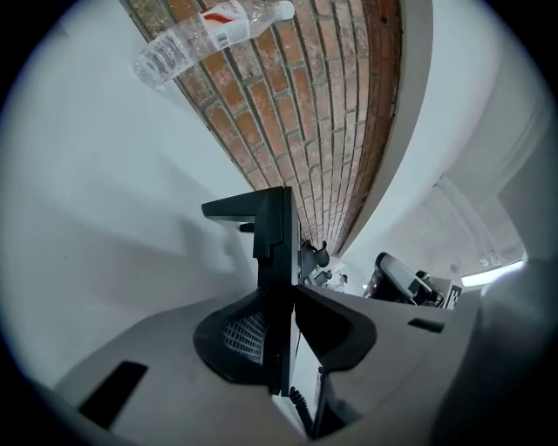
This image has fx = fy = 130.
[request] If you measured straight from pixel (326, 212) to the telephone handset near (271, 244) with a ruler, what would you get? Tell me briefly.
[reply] Straight line: 87.9 cm.
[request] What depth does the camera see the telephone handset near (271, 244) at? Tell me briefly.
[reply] The depth is 11.1 cm.
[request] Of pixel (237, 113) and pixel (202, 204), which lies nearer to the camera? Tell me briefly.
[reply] Pixel (202, 204) is in front.
